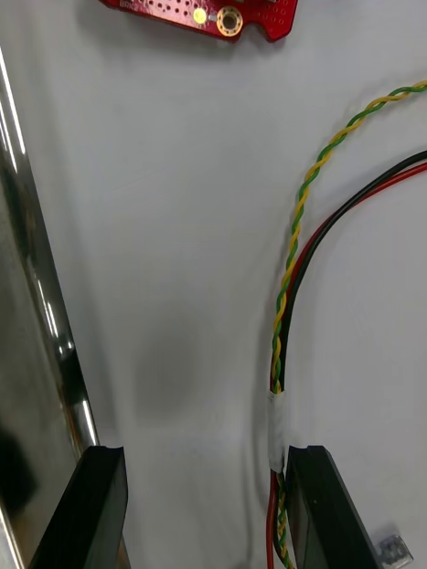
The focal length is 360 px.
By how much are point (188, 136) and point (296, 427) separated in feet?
0.306

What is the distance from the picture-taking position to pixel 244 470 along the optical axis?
0.119 meters

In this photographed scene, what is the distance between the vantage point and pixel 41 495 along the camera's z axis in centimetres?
9.9

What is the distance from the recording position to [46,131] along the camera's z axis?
93mm

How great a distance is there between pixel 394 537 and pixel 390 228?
108 millimetres

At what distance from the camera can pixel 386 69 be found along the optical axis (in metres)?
0.090

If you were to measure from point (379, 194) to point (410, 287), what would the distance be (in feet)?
0.093

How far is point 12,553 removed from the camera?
0.092 meters

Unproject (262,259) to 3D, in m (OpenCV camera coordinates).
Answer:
(0.014, -0.007, 0.102)

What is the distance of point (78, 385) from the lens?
0.110 m

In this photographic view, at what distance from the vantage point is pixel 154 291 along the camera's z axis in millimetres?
104

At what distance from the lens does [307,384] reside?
11.1 cm

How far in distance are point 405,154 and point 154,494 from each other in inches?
5.12

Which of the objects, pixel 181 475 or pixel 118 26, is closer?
pixel 118 26

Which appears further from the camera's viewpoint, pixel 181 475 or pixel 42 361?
pixel 181 475

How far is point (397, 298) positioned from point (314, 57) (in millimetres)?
69

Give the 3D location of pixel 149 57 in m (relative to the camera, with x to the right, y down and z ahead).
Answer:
(-0.016, -0.057, 0.089)

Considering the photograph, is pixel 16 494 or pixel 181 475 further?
pixel 181 475

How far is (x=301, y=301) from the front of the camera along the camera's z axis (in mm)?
105

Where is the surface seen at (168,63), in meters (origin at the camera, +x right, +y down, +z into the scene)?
(-0.011, -0.056, 0.090)

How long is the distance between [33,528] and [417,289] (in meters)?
0.126
